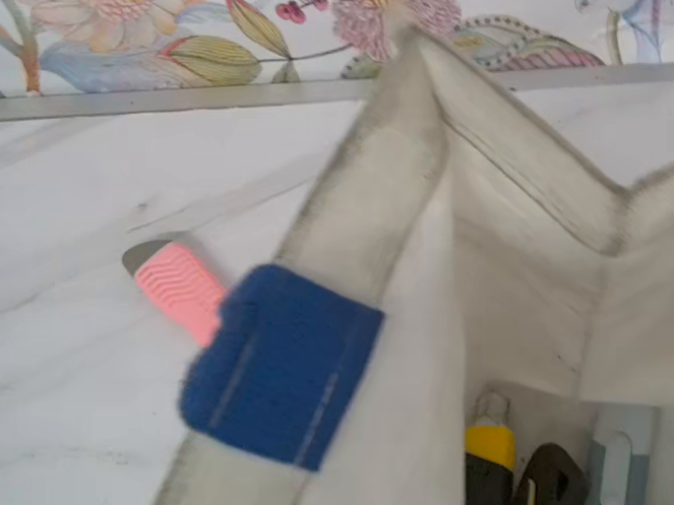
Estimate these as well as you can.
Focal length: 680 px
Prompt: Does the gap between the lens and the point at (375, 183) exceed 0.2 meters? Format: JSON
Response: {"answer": false}

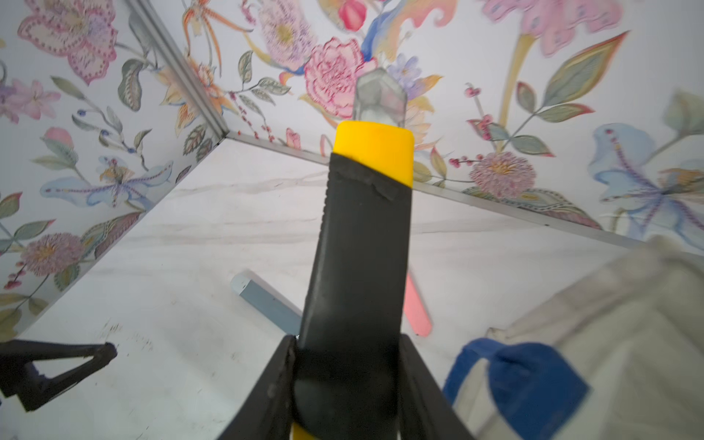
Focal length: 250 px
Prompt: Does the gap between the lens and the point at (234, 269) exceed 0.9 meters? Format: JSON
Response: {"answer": false}

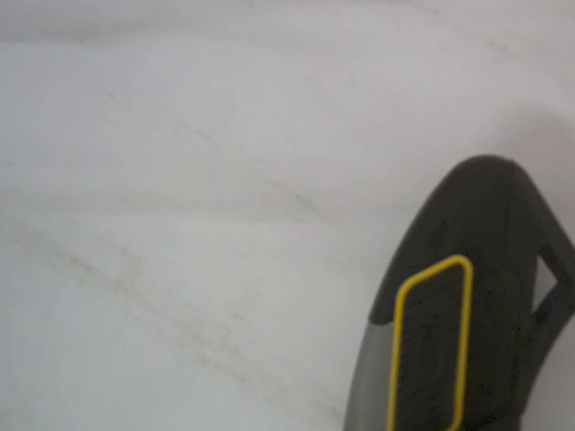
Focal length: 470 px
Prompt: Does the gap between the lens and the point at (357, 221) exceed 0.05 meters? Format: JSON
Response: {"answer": true}

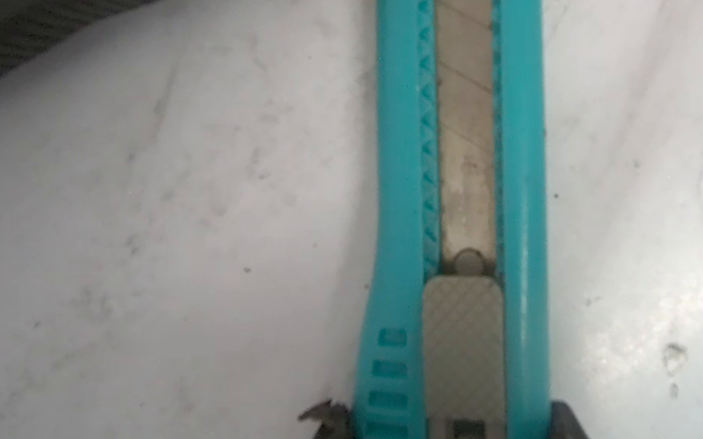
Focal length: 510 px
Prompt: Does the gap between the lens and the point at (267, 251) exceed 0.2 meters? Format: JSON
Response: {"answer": false}

